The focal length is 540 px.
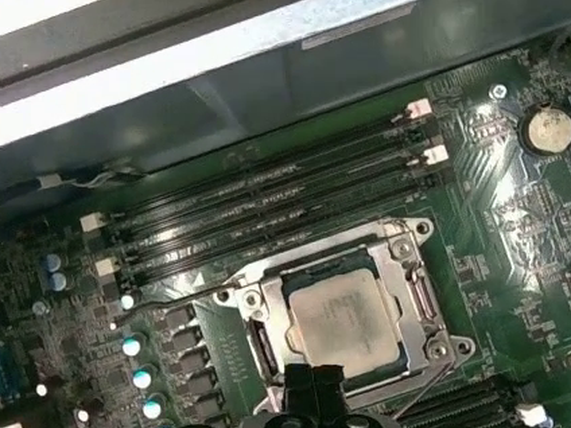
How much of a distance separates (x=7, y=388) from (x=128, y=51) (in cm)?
20.7

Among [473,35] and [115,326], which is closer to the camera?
[473,35]

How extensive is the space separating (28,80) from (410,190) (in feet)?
0.573

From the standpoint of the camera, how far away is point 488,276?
9.43 inches

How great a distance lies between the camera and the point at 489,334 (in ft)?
0.788

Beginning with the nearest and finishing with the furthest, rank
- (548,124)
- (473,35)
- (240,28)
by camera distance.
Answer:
(240,28) < (473,35) < (548,124)

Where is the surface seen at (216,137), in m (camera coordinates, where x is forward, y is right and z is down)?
(0.225, -0.029, -0.032)

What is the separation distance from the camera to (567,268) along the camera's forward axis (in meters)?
0.239

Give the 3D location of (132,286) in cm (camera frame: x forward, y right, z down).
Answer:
(23.5, -6.7, 3.1)

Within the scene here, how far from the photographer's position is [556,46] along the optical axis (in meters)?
0.231

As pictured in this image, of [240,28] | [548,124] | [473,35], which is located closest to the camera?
[240,28]

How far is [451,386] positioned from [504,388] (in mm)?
22

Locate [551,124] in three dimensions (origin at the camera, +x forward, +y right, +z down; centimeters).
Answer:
(23.1, 11.6, -3.9)

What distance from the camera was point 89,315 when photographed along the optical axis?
0.803 feet

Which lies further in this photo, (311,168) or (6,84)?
(311,168)

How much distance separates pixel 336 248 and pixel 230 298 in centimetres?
5.2

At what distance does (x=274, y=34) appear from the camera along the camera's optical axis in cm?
9.2

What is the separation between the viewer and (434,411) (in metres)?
0.238

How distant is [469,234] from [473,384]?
0.066m

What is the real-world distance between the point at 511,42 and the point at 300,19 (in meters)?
0.169

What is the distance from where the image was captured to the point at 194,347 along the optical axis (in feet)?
0.793

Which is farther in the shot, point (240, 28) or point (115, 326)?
point (115, 326)

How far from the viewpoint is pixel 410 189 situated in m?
0.236
